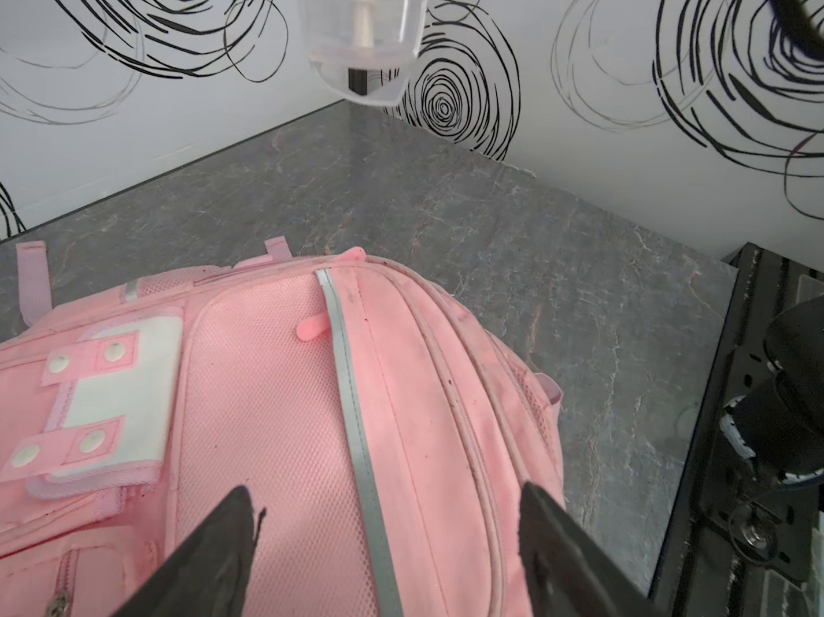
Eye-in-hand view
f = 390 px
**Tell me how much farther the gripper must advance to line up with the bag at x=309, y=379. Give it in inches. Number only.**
4.8

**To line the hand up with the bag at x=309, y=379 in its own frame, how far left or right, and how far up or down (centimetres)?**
left by 4.5, then down by 6.6

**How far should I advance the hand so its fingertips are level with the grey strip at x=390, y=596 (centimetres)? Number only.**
2.9

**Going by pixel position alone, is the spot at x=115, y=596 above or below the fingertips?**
below

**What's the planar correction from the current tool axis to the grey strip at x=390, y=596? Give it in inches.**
right by 0.1, then down by 3.8

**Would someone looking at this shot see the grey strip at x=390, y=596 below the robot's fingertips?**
yes

